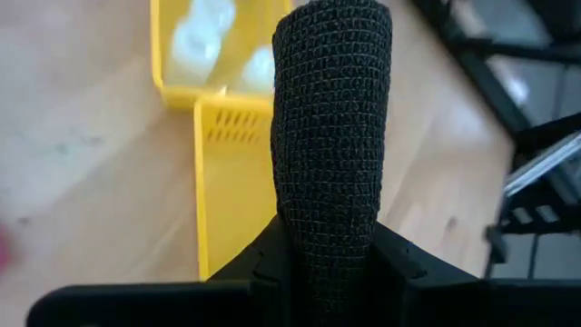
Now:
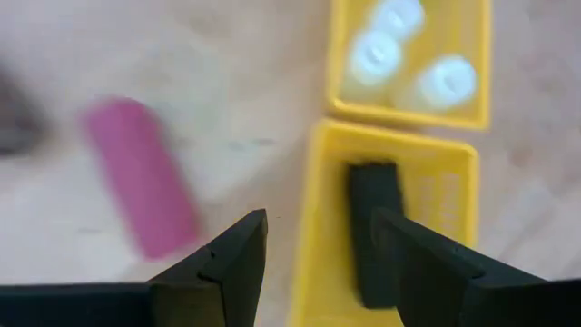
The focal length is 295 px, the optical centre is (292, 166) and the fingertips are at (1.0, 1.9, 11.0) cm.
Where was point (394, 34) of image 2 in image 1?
[210, 24]
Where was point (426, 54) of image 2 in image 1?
[247, 48]
